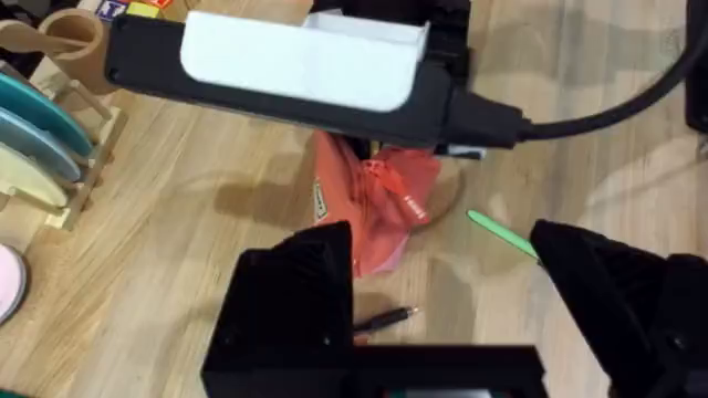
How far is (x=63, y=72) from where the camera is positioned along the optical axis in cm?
41.6

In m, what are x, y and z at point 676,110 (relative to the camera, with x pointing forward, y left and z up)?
(0.466, -0.377, 0.108)

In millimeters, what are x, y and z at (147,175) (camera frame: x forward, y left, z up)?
(394, 199, 27)

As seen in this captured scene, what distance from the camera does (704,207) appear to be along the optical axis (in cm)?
42.9

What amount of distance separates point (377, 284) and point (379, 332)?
42 millimetres

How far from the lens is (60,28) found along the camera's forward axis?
38.1cm

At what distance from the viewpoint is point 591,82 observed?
0.469 metres

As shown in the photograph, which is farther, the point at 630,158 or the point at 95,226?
the point at 630,158

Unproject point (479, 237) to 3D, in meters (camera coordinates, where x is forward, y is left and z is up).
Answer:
(0.400, -0.128, -0.034)

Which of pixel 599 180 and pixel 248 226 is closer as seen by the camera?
pixel 248 226

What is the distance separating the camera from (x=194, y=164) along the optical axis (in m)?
0.402

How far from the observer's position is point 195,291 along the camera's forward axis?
1.195 ft

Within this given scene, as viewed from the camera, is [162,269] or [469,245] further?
[469,245]

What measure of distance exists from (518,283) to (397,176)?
17.6cm

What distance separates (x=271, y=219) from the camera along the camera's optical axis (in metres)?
0.390

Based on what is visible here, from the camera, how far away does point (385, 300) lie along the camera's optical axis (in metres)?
0.374

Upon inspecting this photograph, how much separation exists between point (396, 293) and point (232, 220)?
17.1 centimetres

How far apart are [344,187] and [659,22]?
0.485 meters

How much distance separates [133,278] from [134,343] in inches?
2.23

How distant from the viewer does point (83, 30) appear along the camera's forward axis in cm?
38.8

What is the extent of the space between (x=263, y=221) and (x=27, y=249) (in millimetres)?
212
